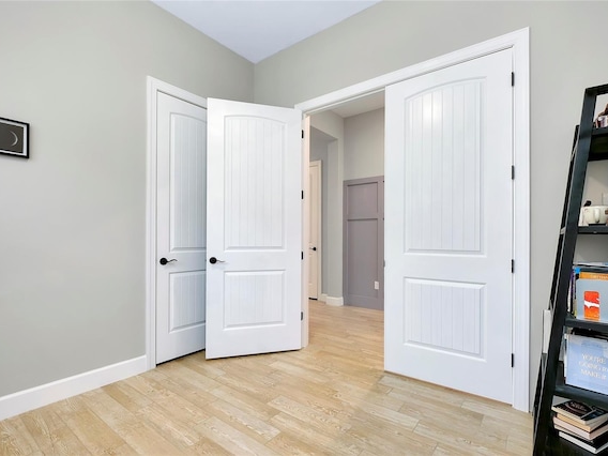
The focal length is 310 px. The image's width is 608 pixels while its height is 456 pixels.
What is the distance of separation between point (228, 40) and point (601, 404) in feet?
11.9

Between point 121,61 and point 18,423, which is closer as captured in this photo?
point 18,423

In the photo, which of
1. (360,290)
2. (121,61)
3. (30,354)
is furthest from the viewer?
(360,290)

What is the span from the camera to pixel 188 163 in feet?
9.21

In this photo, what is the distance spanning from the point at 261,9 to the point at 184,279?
94.3 inches

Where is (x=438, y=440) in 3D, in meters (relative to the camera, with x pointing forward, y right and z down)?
(1.58, 0.70, 1.10)

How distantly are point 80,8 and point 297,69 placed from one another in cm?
169

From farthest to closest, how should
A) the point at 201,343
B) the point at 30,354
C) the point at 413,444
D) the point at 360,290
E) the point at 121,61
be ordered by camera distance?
the point at 360,290
the point at 201,343
the point at 121,61
the point at 30,354
the point at 413,444

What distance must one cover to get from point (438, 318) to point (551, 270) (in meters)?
0.74

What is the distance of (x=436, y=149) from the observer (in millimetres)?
2168

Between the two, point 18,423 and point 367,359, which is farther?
point 367,359

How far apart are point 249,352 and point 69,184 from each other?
6.14ft

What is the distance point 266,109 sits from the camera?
2846mm

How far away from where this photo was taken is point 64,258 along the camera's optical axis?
210 centimetres

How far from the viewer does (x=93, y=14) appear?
2233mm

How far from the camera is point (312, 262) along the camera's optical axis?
5159mm

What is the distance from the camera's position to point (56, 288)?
6.78ft

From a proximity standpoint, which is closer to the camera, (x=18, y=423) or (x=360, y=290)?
(x=18, y=423)

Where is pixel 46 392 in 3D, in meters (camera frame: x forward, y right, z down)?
(2.01, -1.61, 1.03)

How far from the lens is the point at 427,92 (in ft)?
7.27

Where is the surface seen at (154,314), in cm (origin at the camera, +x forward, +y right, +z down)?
(257, -120, 70)

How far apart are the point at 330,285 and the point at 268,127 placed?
9.38ft

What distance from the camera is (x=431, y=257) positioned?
2.17 metres
